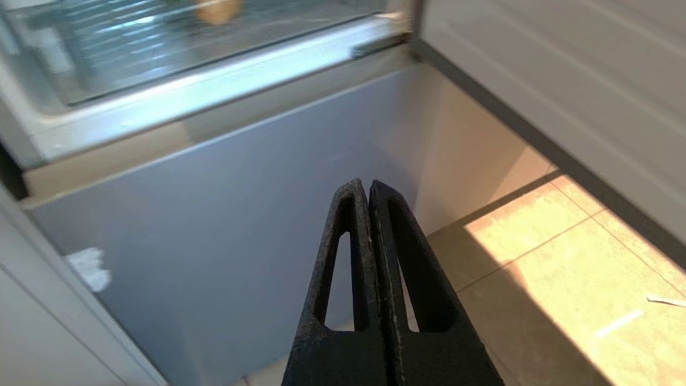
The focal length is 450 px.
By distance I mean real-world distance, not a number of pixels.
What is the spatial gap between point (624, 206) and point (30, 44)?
0.619 meters

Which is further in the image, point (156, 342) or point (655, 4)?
point (156, 342)

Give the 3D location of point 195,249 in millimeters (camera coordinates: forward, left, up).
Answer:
(674, 226, -86)

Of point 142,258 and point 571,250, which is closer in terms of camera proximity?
point 142,258

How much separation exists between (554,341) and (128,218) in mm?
1079

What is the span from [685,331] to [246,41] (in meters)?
1.328

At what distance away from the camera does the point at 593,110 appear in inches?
17.12

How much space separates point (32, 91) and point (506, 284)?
1.177m

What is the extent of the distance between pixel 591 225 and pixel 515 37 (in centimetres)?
111.4

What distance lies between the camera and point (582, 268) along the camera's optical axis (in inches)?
51.12

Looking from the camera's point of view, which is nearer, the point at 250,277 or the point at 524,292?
the point at 250,277

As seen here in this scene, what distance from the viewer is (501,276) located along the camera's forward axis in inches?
50.31

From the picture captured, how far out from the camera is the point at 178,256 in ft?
2.182

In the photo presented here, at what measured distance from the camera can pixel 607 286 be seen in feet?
4.142

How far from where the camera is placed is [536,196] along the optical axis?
1.455m

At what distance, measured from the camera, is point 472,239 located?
1352mm

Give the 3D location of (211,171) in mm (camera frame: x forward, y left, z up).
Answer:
(592, 175, 29)

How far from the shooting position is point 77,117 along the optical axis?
518mm

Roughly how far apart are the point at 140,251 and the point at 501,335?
938 mm

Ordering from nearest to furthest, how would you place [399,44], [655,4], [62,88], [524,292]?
1. [655,4]
2. [62,88]
3. [399,44]
4. [524,292]

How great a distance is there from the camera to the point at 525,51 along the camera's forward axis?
0.474 metres

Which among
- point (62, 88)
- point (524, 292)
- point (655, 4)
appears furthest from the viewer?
point (524, 292)

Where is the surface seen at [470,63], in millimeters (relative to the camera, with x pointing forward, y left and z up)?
(555, -155, 157)
